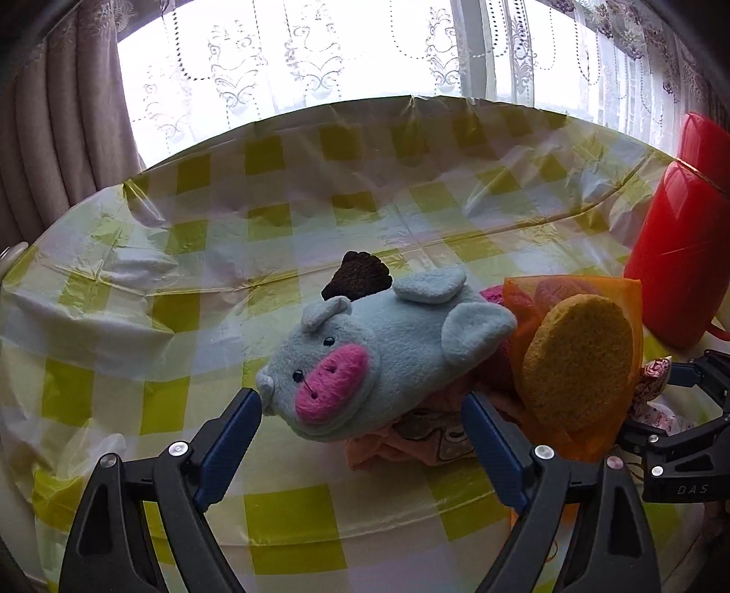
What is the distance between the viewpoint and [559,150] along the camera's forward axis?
0.34 metres

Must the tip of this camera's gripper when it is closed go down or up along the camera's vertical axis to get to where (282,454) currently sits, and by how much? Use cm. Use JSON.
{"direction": "down", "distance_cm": 5.7}

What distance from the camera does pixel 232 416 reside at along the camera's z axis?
0.287ft

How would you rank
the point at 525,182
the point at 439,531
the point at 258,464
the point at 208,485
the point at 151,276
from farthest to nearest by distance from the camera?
1. the point at 525,182
2. the point at 151,276
3. the point at 258,464
4. the point at 439,531
5. the point at 208,485

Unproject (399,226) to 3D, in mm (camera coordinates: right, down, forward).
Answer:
(50, -110, 339)

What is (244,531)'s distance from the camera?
124 millimetres

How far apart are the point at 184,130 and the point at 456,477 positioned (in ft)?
2.08

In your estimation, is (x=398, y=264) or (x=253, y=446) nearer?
(x=253, y=446)

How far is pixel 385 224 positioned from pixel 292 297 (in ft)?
0.51

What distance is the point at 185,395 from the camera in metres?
0.20

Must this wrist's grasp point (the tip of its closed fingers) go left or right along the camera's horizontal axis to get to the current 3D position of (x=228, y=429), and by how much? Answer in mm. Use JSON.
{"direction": "left", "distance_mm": 44}

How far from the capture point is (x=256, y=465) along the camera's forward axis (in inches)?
6.19

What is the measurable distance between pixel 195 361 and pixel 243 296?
8.9cm

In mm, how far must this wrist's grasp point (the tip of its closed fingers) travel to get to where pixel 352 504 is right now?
75

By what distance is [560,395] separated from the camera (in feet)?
0.38

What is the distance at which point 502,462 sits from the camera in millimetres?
72

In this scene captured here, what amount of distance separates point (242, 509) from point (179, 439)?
81mm

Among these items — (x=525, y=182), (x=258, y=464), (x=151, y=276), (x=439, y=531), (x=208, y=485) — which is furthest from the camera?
(x=525, y=182)

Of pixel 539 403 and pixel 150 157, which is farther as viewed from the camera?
pixel 150 157

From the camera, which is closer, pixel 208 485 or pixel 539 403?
pixel 208 485

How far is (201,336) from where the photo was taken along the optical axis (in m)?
0.25

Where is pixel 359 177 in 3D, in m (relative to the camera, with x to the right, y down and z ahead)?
(-0.001, -0.196, 0.369)

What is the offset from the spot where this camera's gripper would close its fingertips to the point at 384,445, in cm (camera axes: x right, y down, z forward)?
(1.3, 3.5, 0.7)

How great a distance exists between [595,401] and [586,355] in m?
0.03

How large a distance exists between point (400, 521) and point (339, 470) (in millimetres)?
49

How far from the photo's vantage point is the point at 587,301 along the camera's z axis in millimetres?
109

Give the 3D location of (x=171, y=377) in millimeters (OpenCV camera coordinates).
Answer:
(-178, 59, 218)
